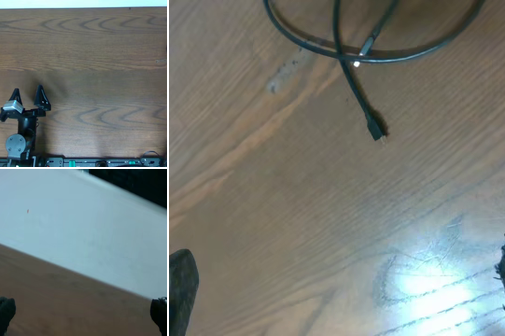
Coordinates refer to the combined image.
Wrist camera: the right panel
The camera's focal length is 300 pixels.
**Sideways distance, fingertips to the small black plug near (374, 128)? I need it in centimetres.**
Right 3.3 centimetres

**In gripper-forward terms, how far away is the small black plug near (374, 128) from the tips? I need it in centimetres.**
~22.0 centimetres

